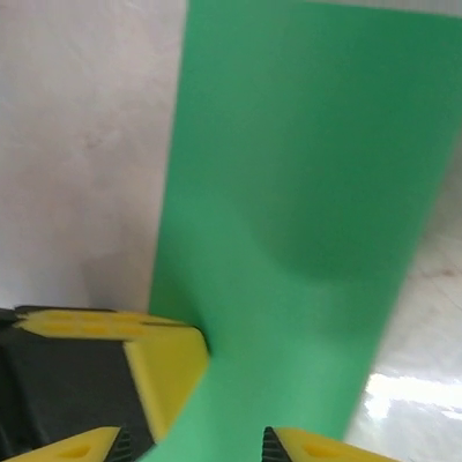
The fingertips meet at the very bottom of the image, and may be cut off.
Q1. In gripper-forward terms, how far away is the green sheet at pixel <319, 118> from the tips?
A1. about 6.3 cm

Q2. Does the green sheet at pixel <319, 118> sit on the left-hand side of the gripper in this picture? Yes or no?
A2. no

